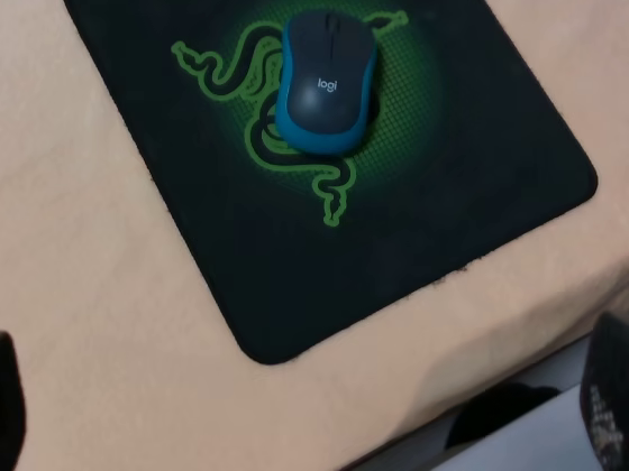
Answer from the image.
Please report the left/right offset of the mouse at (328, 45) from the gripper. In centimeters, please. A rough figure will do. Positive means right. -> +3
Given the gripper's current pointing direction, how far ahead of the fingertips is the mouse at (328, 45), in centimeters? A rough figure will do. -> 30
